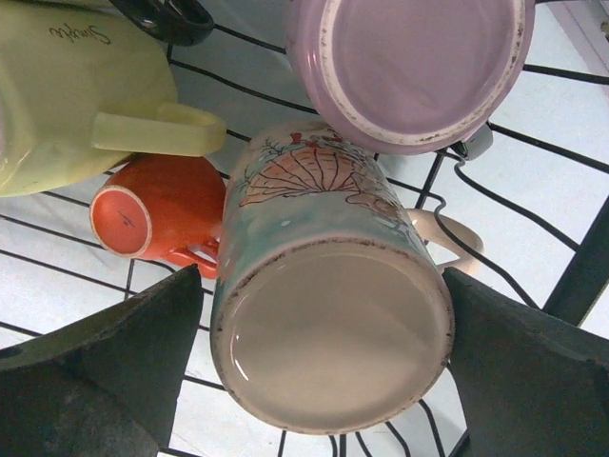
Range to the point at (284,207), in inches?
5 in.

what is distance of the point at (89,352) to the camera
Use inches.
3 in.

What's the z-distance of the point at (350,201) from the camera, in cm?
12 cm.

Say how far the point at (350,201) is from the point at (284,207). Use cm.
2 cm.

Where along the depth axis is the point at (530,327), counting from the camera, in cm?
9 cm.

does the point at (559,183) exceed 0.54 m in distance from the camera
No.

